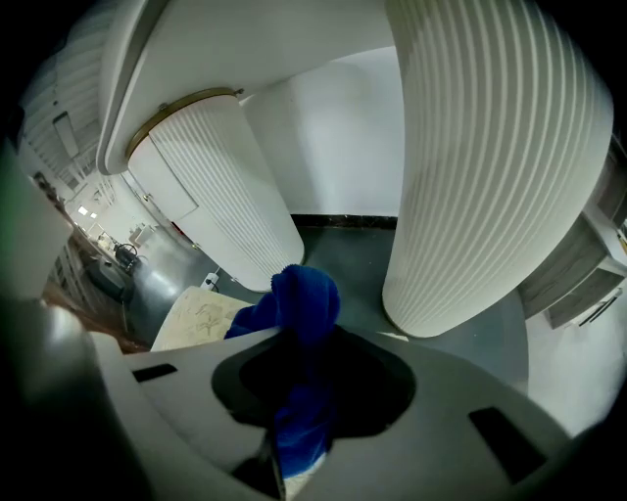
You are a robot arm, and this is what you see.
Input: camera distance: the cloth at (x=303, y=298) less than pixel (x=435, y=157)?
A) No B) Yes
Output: B
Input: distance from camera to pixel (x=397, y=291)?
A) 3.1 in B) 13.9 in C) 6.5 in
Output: B
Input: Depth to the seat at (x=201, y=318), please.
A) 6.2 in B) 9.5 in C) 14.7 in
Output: A
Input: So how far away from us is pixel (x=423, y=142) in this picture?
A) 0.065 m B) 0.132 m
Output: B
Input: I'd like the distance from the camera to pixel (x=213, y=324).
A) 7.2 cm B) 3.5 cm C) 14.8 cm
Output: C
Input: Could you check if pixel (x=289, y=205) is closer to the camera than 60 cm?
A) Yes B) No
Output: B
